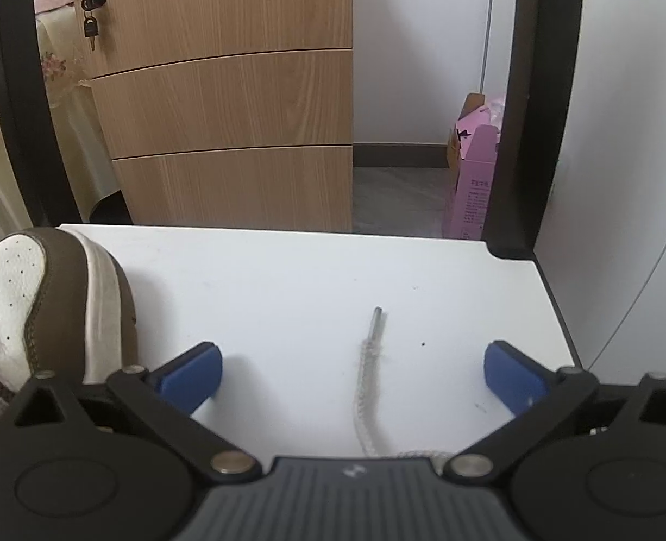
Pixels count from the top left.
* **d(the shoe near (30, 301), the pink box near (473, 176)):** 24.5 inches
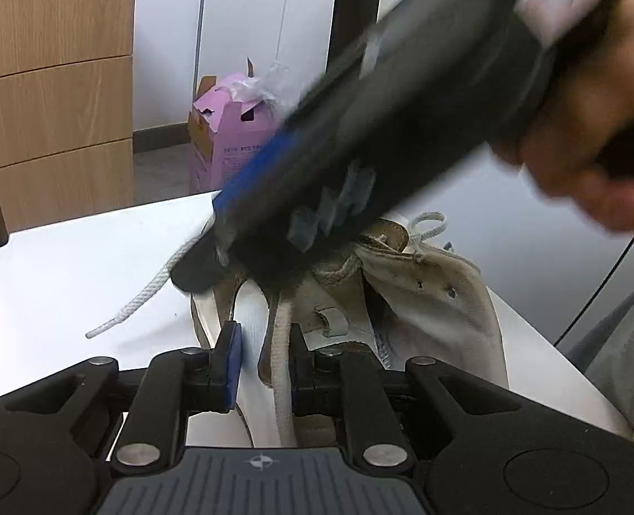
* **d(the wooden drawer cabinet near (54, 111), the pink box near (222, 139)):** 13.5 inches
